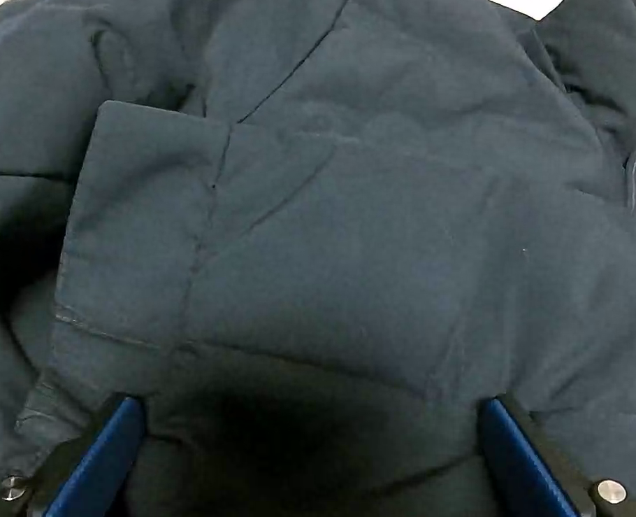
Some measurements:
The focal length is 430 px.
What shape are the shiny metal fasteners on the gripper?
They are round.

Any idea how far the big dark navy padded jacket at (375, 199) is from the spot at pixel (404, 392) in centimetres?
5.7

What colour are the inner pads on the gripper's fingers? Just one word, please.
Blue

Camera-to-spot at pixel (74, 359) range in centimetres?
10.9

Given the big dark navy padded jacket at (375, 199) and the spot at pixel (275, 492), return the one farther from the camera.
big dark navy padded jacket at (375, 199)

what depth is the spot at pixel (195, 424) at
[centimetres]
10.7

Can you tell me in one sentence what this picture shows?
A close view of a dark, padded-looking piece of clothing with seams and a flap, with the two tips of a gripper reaching in at the bottom.

